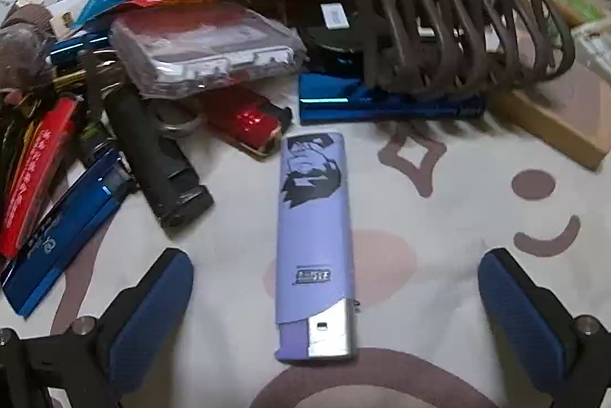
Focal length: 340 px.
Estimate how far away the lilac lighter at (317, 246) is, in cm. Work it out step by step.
Physical size ≈ 2.3 cm
Opposite edges: (276, 247), (351, 246)
Size in pixels = √((351 − 276)² + (247 − 246)²) = 75 px
Distance = focal length × physical size / size in pixels = 340 × 2.3 / 75 = 10.4 cm
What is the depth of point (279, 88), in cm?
14.3
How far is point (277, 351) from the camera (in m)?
0.086
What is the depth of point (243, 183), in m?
0.120
